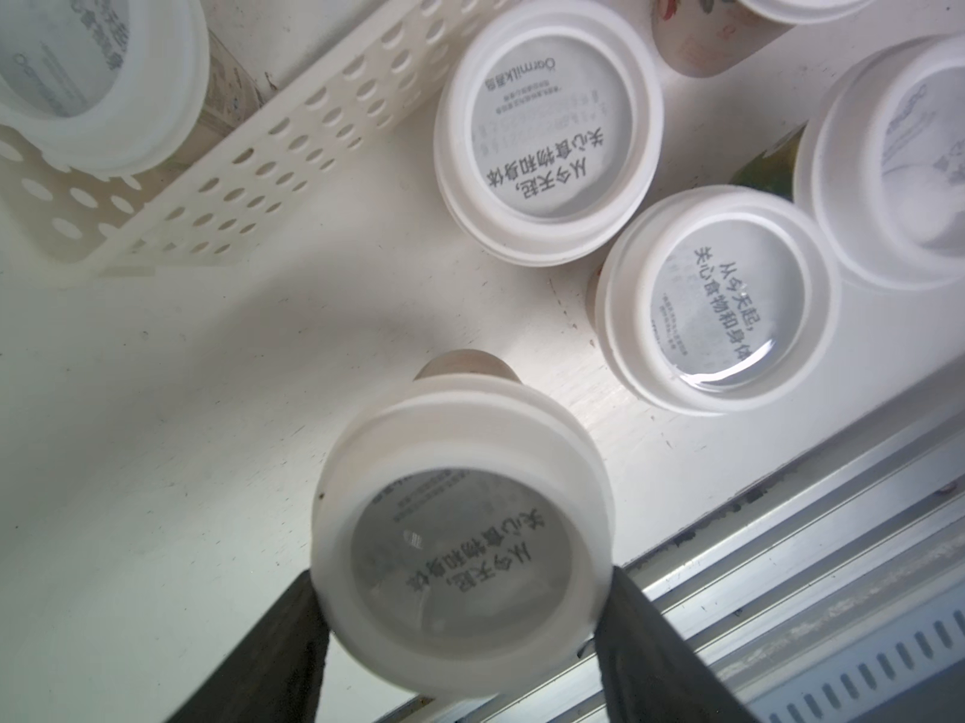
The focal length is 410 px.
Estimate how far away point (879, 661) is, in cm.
22.1
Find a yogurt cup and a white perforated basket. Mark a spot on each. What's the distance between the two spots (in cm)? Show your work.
Yogurt cup: at (546, 141), depth: about 12.9 cm
White perforated basket: at (76, 227), depth: about 13.5 cm
Offset across the image: about 15.8 cm
Depth offset = 13.5 - 12.9 = 0.6 cm
Total distance = sqrt(offset across the image^2 + depth offset^2) = sqrt(15.8^2 + 0.6^2) = 15.8 cm
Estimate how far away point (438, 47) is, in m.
0.15
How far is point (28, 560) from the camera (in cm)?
23.0
